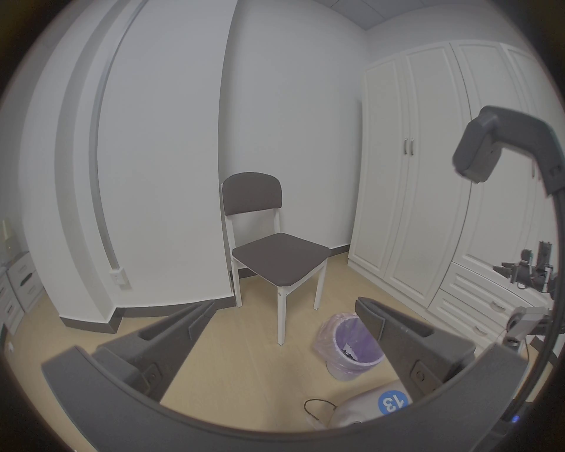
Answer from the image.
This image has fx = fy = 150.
**the camera and the surface at (x=162, y=292) more than 34 cm apart?
(1) Yes
(2) No**
1

**how far behind the surface at (x=235, y=104), depth-wise, is the surface at (x=315, y=224)?
(1) 101.8 cm
(2) 28.5 cm
(3) 53.9 cm
(4) 192.3 cm**
3

**Is the surface at (x=416, y=174) less than 200 cm out from the lens?
(1) No
(2) Yes**
2

